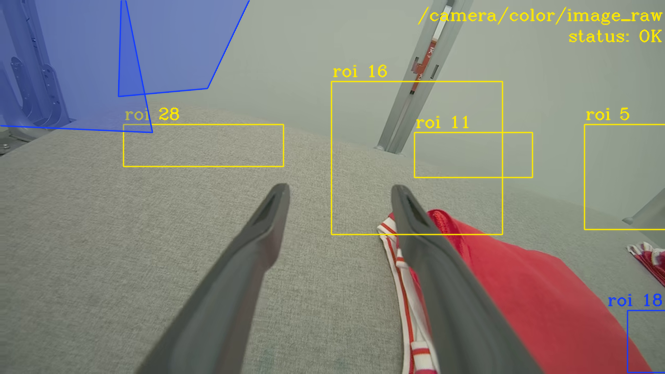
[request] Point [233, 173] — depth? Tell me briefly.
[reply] The camera sees point [233, 173] at a depth of 285 millimeters.
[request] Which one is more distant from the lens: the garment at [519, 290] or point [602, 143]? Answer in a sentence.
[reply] For the garment at [519, 290] versus point [602, 143], the deeper object is point [602, 143].
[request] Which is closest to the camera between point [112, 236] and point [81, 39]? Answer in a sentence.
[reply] Of point [112, 236] and point [81, 39], the camera is closer to point [112, 236].
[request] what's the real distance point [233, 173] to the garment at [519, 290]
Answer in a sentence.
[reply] The segment joining point [233, 173] and the garment at [519, 290] has a length of 293 millimeters.
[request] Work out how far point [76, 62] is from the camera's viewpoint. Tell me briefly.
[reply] The picture puts point [76, 62] at a depth of 670 millimeters.
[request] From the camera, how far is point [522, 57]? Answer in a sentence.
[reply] From the viewpoint of this photo, point [522, 57] is 608 millimeters away.
